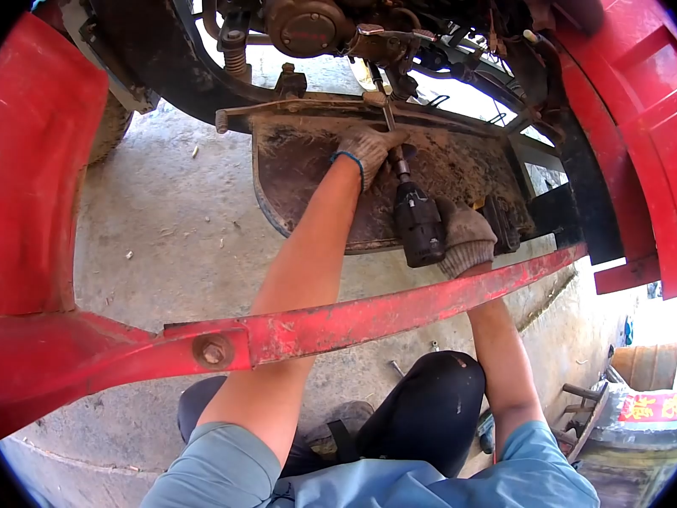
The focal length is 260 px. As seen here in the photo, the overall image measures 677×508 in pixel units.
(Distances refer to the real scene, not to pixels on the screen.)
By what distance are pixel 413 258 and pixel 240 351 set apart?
28.1cm

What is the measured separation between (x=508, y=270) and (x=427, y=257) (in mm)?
131

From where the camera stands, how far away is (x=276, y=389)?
0.722ft

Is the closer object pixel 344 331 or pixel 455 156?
pixel 344 331

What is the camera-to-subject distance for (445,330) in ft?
2.55

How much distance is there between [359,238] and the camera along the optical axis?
40.0cm

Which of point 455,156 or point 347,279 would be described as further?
point 347,279

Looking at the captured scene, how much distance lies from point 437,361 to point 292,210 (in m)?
0.32

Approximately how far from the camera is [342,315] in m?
0.15

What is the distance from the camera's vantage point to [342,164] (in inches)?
13.49

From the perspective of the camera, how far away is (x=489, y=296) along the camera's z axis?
204mm

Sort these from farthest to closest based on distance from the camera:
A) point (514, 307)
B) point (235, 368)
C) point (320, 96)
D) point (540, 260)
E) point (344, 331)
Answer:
point (514, 307) > point (320, 96) > point (540, 260) > point (344, 331) > point (235, 368)

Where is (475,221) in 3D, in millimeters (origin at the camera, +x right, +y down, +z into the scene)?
(207, -49, 354)

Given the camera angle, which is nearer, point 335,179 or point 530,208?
point 335,179

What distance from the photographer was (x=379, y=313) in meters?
0.16

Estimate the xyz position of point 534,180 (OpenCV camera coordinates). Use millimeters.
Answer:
(1135, -422, 1150)

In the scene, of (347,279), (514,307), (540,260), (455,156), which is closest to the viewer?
(540,260)

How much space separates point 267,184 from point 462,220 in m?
0.30

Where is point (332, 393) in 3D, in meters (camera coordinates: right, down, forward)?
(-0.019, 0.377, 0.631)

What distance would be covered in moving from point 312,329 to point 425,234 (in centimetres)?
25.1

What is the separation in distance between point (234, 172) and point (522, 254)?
119.8 centimetres

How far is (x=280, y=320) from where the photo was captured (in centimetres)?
13.7

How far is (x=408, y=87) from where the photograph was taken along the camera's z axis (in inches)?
17.88
